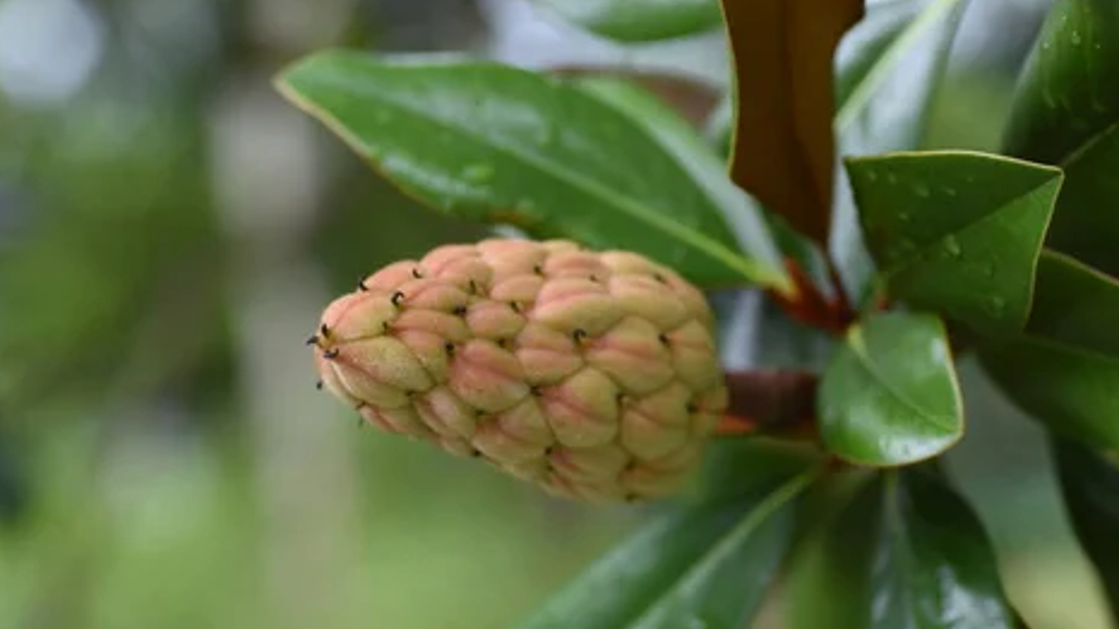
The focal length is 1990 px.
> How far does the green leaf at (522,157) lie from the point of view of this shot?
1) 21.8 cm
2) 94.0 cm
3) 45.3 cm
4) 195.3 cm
3
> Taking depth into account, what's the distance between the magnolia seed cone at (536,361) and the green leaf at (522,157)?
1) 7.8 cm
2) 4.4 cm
1
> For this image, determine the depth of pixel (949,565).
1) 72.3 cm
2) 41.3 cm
2
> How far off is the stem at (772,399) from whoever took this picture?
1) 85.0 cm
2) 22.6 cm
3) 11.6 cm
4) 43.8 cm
4
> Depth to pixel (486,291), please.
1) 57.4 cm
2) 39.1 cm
2
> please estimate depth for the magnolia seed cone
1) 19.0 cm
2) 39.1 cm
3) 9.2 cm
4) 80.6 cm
2
